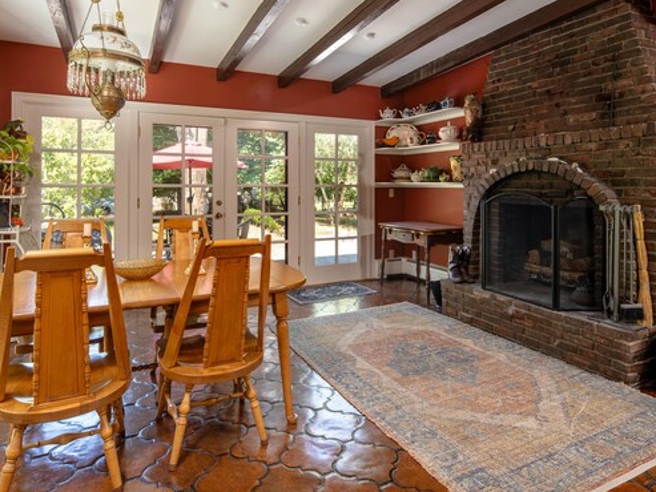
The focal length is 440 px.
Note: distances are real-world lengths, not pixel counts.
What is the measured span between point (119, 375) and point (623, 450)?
2187mm

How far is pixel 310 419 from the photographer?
89.9 inches

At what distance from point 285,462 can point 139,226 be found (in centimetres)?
339

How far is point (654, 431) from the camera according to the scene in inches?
85.6

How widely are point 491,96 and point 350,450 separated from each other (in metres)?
3.37

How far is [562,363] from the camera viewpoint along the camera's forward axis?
9.78 feet

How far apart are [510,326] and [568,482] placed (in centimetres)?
174

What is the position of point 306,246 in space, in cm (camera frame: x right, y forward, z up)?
(-27, 550, -1)

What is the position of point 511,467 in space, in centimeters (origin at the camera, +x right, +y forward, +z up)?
(76, 188, -92)

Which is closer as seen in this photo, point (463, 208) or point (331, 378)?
point (331, 378)

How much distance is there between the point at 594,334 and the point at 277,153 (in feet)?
12.2

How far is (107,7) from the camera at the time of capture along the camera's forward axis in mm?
3265

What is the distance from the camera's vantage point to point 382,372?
283 centimetres

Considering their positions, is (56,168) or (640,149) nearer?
(640,149)

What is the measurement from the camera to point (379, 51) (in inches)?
177

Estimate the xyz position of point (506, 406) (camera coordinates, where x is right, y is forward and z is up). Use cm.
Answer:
(95, 241, -85)

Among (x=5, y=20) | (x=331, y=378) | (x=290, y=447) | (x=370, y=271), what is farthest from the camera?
(x=370, y=271)

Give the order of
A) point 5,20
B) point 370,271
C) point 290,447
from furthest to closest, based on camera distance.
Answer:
point 370,271 > point 5,20 > point 290,447

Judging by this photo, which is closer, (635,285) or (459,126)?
(635,285)

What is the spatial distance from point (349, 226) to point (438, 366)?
10.0 ft

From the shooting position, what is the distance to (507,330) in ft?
11.4

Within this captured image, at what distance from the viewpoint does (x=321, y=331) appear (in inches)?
144

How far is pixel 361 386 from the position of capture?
2.65 m
